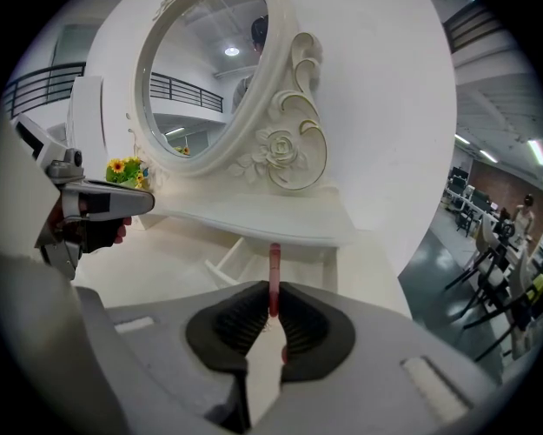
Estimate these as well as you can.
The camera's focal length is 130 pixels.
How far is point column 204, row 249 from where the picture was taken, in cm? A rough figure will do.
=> Approximately 27 centimetres
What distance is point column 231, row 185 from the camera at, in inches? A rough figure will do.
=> Approximately 12 inches
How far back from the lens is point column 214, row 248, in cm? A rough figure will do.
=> Approximately 28 centimetres
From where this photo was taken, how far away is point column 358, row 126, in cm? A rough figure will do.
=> Approximately 18 centimetres
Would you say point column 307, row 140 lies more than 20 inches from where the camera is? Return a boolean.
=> False
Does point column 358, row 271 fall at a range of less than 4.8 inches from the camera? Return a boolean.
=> False
